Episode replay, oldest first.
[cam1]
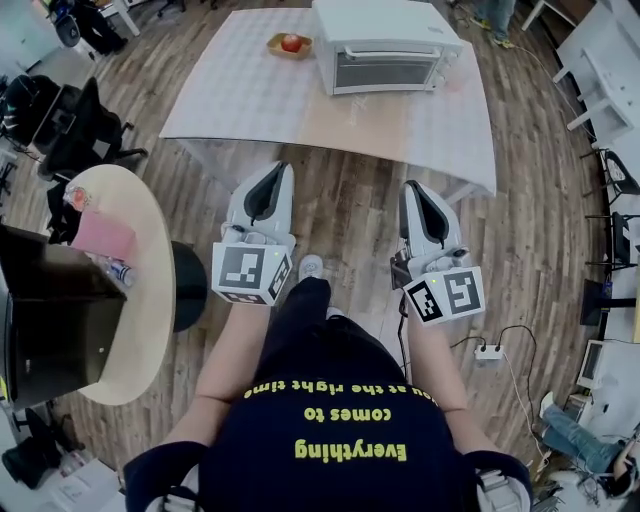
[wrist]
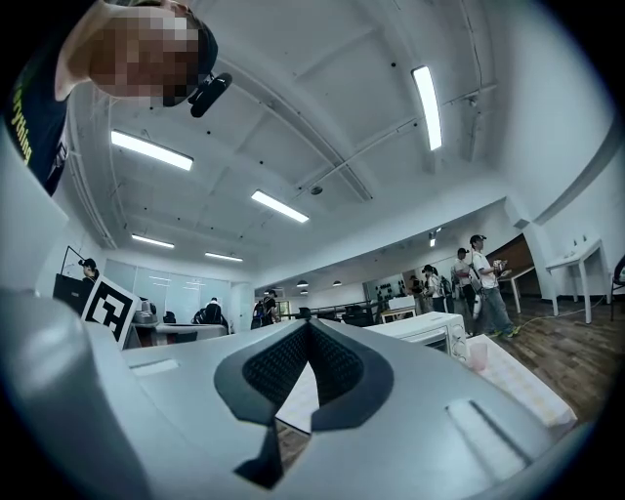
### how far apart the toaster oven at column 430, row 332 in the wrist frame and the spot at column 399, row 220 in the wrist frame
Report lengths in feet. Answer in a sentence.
The segment joining the toaster oven at column 430, row 332 in the wrist frame and the spot at column 399, row 220 in the wrist frame has a length of 9.8ft.

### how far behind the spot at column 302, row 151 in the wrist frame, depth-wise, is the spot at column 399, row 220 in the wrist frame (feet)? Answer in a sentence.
Behind the spot at column 302, row 151 in the wrist frame, at a greater camera distance, sits the spot at column 399, row 220 in the wrist frame, by 1.8ft.

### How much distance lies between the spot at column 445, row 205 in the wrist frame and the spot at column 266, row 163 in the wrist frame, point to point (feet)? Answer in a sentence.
As the crow flies, the spot at column 445, row 205 in the wrist frame to the spot at column 266, row 163 in the wrist frame is 11.6ft.

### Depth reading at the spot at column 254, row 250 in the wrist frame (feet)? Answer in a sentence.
The camera's distance to the spot at column 254, row 250 in the wrist frame comes out to 19.2ft.

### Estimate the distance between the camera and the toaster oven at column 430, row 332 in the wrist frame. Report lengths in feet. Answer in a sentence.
The toaster oven at column 430, row 332 in the wrist frame sits 1.2ft from the camera.

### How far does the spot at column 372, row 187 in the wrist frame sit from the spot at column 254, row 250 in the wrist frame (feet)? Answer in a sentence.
The direct distance between the spot at column 254, row 250 in the wrist frame and the spot at column 372, row 187 in the wrist frame works out to 16.1ft.

